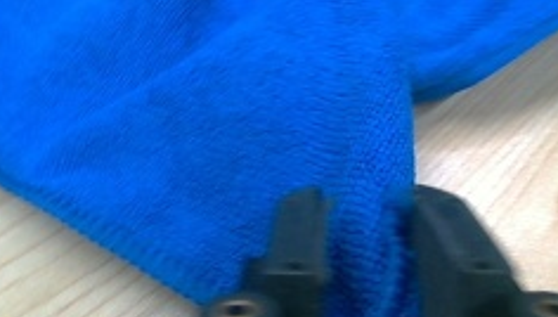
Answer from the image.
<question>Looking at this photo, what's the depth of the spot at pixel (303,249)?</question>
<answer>3.2 in</answer>
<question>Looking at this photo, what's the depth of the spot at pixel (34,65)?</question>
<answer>6.7 in</answer>
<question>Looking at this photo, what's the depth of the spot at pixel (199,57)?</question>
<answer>5.9 in</answer>
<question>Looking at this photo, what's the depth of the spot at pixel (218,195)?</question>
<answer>4.7 in</answer>
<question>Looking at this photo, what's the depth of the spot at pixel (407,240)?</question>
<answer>3.9 in</answer>
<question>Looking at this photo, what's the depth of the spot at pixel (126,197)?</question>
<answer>4.8 in</answer>
